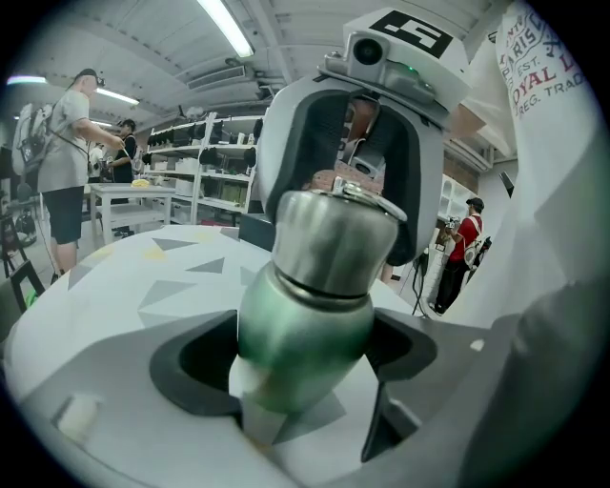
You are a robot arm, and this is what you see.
> The surface at x=174, y=206 further away than the surface at x=219, y=147?
Yes
> Give me the depth of the surface at x=229, y=302. (in cm)
15
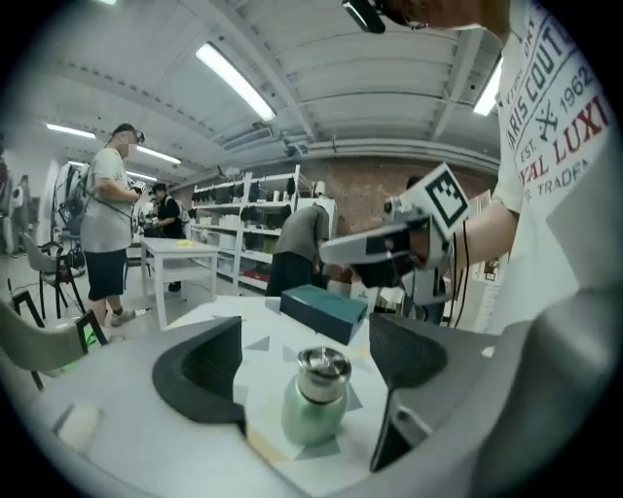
> The surface at x=215, y=312 further away than the surface at x=270, y=257?
No
> Give me the depth of the surface at x=205, y=181. (in cm)
393
